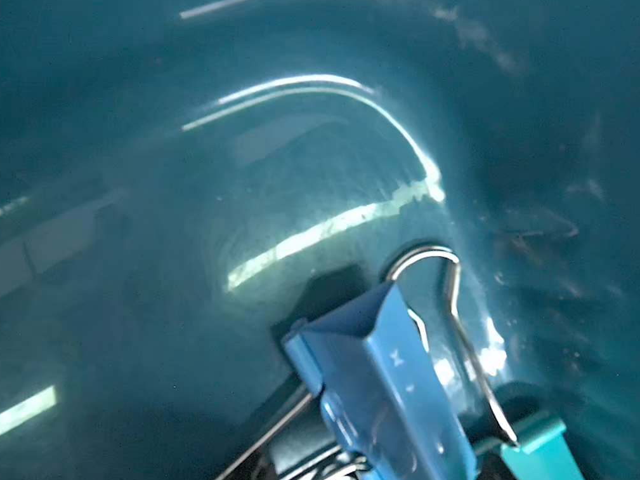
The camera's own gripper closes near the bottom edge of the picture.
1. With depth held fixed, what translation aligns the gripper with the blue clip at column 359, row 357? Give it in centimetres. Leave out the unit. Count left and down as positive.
0.3, -3.3
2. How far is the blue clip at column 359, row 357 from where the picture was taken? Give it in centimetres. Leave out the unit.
7.9
